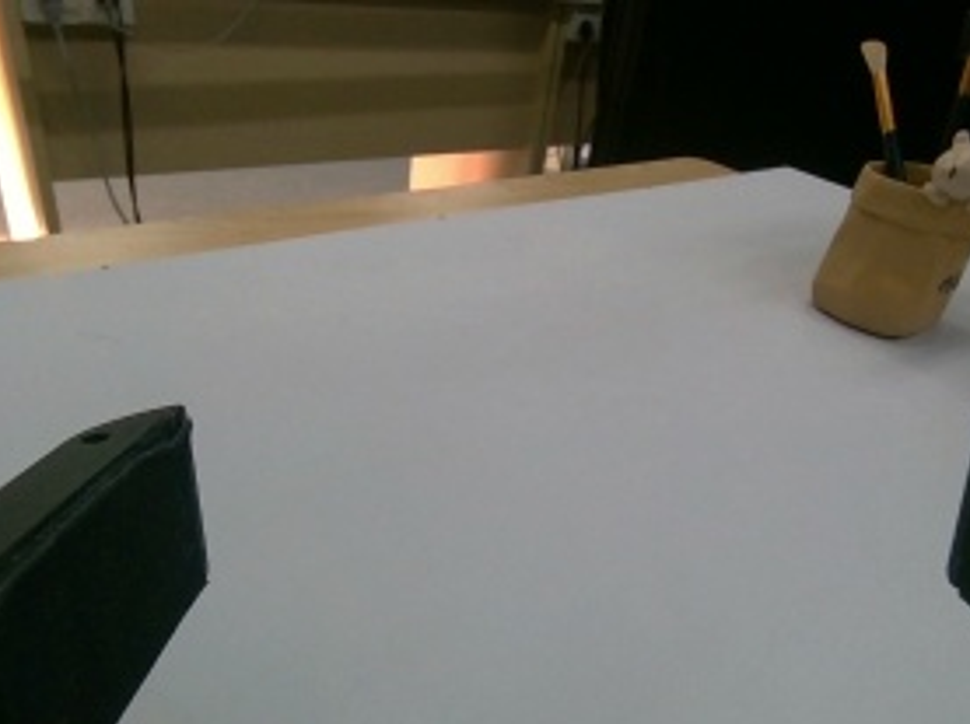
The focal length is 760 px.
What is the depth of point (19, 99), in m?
1.279
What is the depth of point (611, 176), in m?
0.673
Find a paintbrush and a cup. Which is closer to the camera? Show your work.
Paintbrush: pixel (877, 54), depth: about 42.3 cm
Cup: pixel (908, 236), depth: about 38.2 cm
Comparison: 38.2 < 42.3
Answer: cup
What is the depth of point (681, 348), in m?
0.367
